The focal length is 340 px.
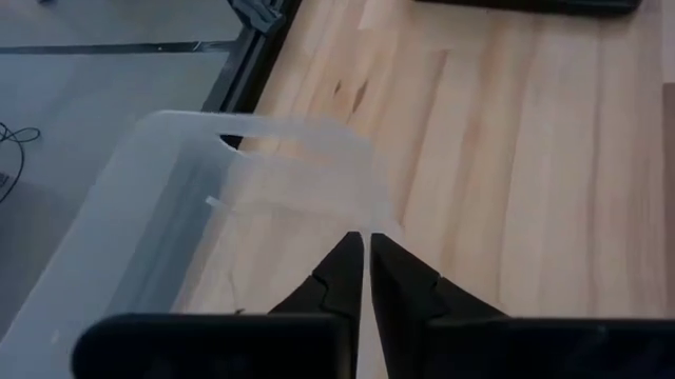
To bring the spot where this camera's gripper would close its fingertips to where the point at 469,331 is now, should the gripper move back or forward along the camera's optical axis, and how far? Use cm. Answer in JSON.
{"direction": "back", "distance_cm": 6.5}

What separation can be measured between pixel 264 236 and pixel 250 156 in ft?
0.181

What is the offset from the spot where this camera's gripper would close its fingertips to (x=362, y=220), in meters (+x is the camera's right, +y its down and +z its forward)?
(0.002, -0.004, 0.075)

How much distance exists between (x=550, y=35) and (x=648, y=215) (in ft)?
0.364

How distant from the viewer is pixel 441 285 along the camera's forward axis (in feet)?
0.230

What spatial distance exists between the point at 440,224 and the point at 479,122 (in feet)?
0.204

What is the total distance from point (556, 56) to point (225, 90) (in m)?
0.215

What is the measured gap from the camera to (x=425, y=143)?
19.2 cm

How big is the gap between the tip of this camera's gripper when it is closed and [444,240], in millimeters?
72

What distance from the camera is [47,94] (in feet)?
6.690

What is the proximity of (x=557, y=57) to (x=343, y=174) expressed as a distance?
5.29 inches

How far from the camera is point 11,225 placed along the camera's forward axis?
1633 millimetres

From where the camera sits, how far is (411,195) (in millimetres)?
183

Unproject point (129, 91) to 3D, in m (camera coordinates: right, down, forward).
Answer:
(-1.108, -0.534, 1.779)

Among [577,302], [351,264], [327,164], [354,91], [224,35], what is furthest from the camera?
[224,35]

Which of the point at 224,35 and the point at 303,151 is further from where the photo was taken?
the point at 224,35

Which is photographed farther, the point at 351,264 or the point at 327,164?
the point at 327,164

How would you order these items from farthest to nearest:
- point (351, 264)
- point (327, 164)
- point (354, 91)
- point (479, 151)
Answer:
point (354, 91), point (327, 164), point (479, 151), point (351, 264)

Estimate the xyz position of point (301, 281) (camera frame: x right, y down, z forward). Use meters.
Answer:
(-0.021, 0.048, 0.183)

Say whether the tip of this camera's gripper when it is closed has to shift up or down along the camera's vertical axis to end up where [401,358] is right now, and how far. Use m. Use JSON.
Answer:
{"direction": "down", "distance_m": 0.018}

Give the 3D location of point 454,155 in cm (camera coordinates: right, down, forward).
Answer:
(6.2, -2.0, 18.4)

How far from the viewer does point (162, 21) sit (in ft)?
6.413

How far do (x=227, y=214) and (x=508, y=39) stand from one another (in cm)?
20.0

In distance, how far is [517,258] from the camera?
6.08 inches

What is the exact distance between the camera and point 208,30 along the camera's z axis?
177.3cm

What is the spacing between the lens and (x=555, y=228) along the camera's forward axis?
0.505ft

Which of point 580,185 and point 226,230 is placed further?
point 226,230
